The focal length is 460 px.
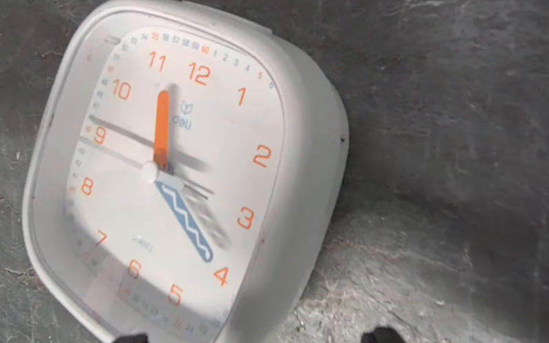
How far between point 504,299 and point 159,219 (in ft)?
0.31

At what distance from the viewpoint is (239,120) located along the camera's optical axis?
0.12m

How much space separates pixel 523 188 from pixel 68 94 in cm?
13.6

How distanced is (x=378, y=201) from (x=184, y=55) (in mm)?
70

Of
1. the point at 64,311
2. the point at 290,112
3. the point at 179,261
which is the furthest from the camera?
the point at 64,311

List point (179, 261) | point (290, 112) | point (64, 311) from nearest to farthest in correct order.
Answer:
point (290, 112), point (179, 261), point (64, 311)

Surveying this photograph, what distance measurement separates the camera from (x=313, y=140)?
115mm

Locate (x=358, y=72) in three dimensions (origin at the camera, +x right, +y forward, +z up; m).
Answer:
(0.025, 0.138, 0.029)

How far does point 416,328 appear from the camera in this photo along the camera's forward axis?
14.0cm

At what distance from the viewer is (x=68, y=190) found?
15.5 centimetres

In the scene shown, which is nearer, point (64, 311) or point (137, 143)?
point (137, 143)

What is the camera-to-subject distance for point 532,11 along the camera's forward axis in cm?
11.5

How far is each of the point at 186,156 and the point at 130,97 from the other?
0.093 feet

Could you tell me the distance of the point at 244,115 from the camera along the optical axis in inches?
4.82

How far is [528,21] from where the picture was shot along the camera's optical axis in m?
0.12

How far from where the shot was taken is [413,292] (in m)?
0.14

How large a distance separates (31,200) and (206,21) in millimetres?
82

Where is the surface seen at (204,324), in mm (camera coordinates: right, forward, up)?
(-19, 130, -37)

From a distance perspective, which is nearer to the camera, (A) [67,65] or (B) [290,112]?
(B) [290,112]

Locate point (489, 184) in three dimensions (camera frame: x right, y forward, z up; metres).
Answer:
(0.056, 0.125, -0.002)

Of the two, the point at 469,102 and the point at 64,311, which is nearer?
the point at 469,102

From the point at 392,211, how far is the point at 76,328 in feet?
0.52

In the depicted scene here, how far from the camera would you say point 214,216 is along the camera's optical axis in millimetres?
129
